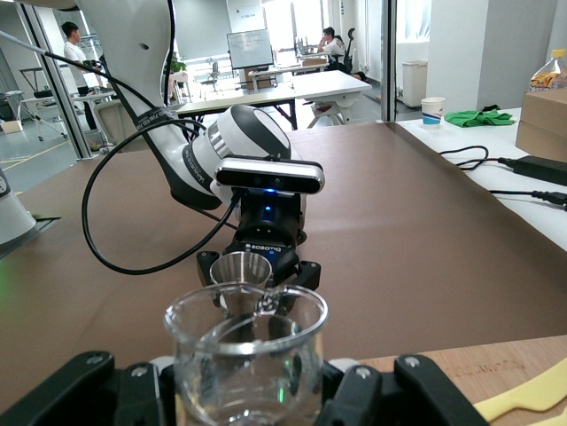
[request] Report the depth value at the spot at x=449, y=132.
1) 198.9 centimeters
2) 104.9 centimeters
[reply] 2
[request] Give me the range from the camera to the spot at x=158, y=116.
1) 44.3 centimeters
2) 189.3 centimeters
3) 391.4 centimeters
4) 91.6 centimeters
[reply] 1
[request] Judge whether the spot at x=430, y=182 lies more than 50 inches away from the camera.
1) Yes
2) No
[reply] 2
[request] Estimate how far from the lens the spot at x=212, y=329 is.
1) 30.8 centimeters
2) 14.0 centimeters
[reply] 2
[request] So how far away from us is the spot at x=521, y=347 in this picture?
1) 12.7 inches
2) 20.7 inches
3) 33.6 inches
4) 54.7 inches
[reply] 1
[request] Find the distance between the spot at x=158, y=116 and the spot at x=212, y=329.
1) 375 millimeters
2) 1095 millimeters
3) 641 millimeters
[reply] 1
